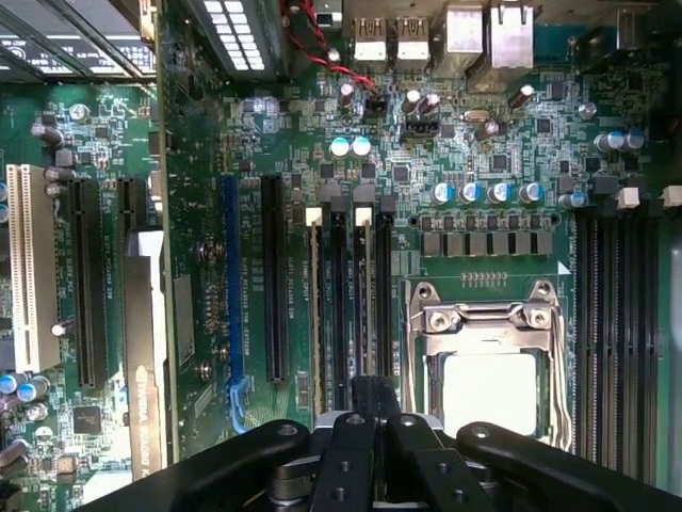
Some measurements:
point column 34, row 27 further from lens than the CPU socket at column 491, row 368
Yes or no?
no
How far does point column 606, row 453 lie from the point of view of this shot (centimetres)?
approx. 19.7 cm
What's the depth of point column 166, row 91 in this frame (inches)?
approx. 4.7 in
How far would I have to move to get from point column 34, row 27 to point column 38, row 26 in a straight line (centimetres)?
approx. 0.2 cm
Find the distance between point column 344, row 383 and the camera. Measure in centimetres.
approx. 18.9 cm
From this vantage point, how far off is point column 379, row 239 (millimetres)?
approx. 185 mm
